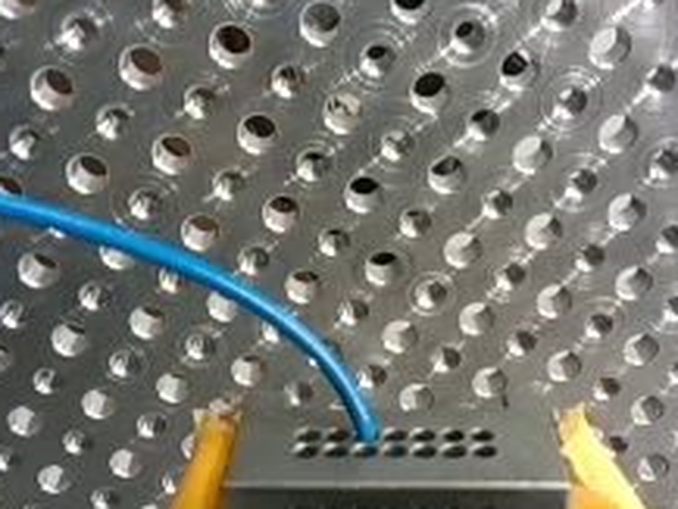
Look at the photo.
<question>What is the distance between the camera and pixel column 657, row 485? A rough figure will do.</question>
<answer>262 millimeters</answer>
<question>What is the distance between the camera and pixel column 460, row 207? A rough figure will do.</question>
<answer>224 millimeters</answer>
<question>What is the distance between the camera and pixel column 567, row 192? A rough figure will do.</question>
<answer>223 millimeters</answer>
<question>What is the distance between the camera and pixel column 379, row 326? A rough figure will do.</question>
<answer>237 millimeters</answer>
<question>What is the distance between the camera and pixel column 292, row 232? A rough figure will do.</question>
<answer>226 millimeters</answer>
<question>What is the distance between the camera and pixel column 488, row 501? A rough figure will do.</question>
<answer>107 millimeters</answer>
